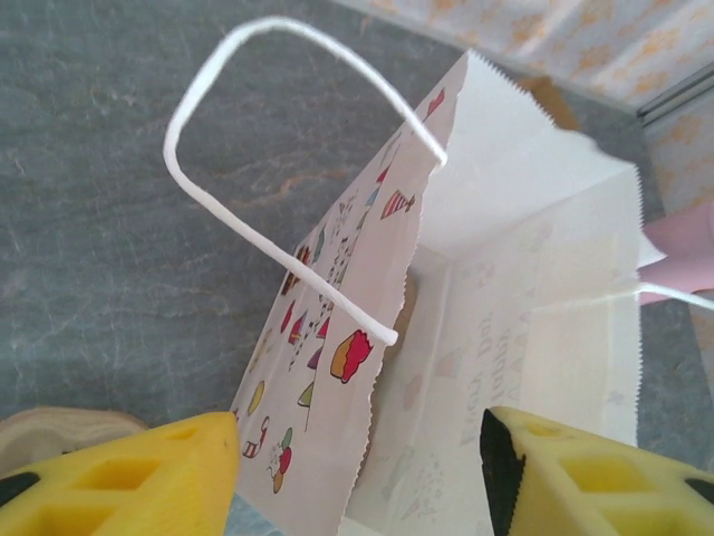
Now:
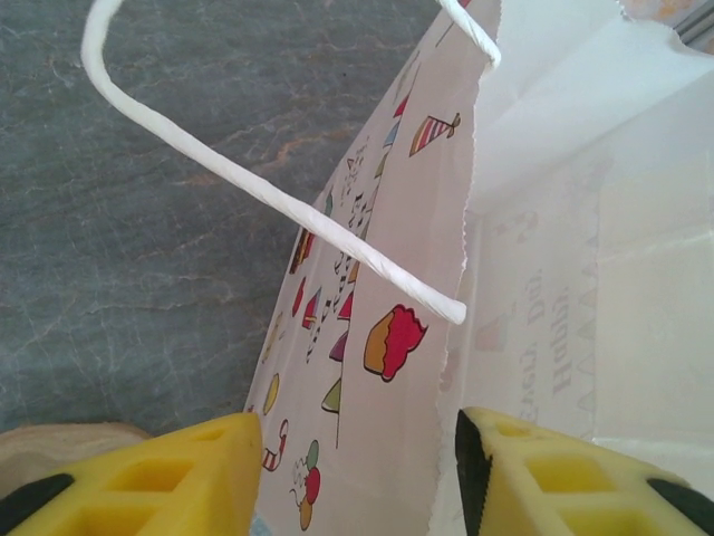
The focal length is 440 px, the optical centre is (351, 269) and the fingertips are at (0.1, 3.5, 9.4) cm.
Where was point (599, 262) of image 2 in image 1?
[532, 311]
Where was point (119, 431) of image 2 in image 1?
[121, 419]
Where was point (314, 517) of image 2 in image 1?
[284, 482]
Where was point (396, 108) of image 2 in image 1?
[379, 175]
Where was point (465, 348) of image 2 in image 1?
[427, 374]
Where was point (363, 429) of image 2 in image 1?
[324, 419]
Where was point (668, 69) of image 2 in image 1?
[588, 167]
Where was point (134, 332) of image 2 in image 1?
[139, 335]
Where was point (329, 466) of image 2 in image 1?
[299, 444]
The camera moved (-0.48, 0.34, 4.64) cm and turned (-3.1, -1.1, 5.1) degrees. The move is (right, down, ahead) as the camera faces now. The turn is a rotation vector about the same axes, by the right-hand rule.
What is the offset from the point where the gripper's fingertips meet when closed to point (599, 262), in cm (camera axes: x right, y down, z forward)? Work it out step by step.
Match in image 1: (532, 311)
Lens distortion: small
Corrected for the turn = (532, 311) rotated by (3.1, 1.1, -5.1) degrees = (543, 271)
Disparity in x = 543 − 599 = -56 px
Pixels from centre = 543 − 351 = 192 px
Depth = (focal length × move right − pixels from centre × move ahead) / disparity = (440 × (-0.48) − 192 × 4.64) / (-56) = (-211.2 − 890.88) / (-56) = -1102.08 / (-56) = 19.7 cm
Right of the camera ≈ 11.3 cm
Down from the camera ≈ -0.3 cm
Offset = (right, down, depth) − fingertips = (11.3, -0.3, 19.7) − (0.1, 3.5, 9.4) = (11.2, -3.8, 10.3) cm
Between the fingers? no
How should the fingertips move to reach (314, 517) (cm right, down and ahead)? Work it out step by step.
Match in image 1: (284, 482)
Lens distortion: small
Corrected for the turn = (284, 482) rotated by (3.1, 1.1, -5.1) degrees = (312, 457)
Disparity in y = 457 − 517 = -60 px
Pixels from centre = 457 − 269 = 188 px
Depth = (focal length × move down − pixels from centre × move ahead) / disparity = (440 × 0.34 − 188 × 4.64) / (-60) = (149.6 − 872.32) / (-60) = -722.72 / (-60) = 12.0 cm
Right of the camera = (x − centre x) × depth / focal length = (314 − 351) × 12.0 / 440 = -1.0 cm
Down from the camera = (y − centre y) × depth / focal length = (517 − 269) × 12.0 / 440 = 6.8 cm
Offset = (right, down, depth) − fingertips = (-1.0, 6.8, 12.0) − (0.1, 3.5, 9.4) = (-1.1, 3.3, 2.6) cm
Between the fingers? no
